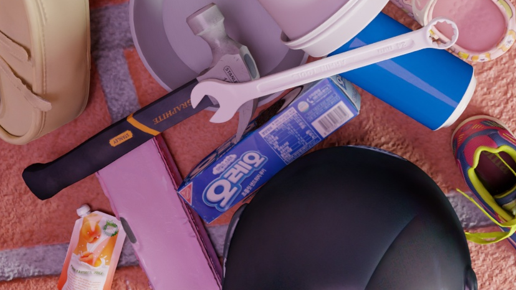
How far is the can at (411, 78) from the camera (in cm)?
59.1
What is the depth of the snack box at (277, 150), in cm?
64.2
